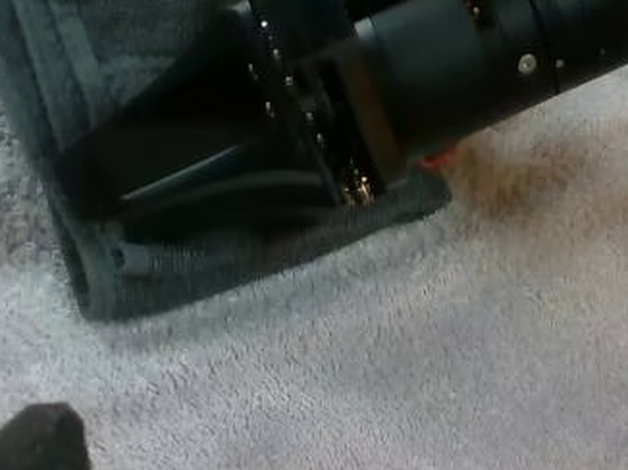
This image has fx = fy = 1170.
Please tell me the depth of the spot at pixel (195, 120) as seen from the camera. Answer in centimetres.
Estimated at 32.2 centimetres.
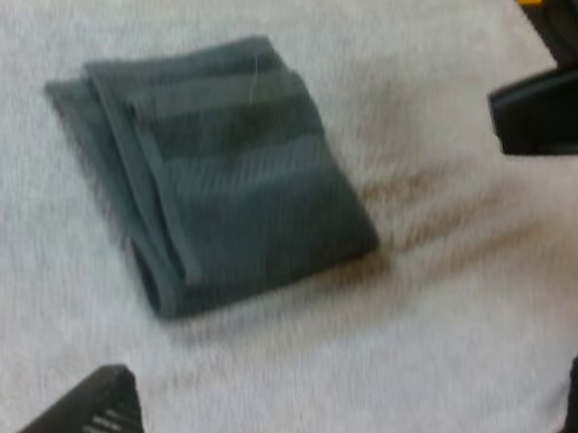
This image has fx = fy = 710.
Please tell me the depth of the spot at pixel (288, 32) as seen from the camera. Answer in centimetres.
Estimated at 52.1 centimetres.
